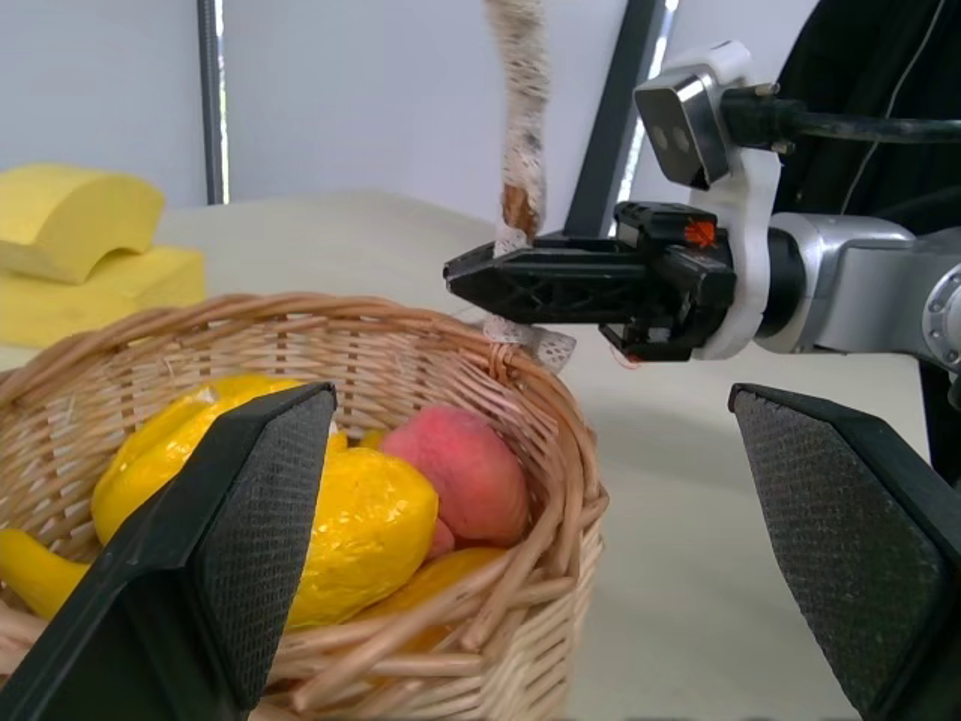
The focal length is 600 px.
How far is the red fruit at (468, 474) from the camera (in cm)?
22.6
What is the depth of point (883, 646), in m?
0.064
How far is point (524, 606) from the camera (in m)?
0.136
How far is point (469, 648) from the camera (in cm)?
12.7
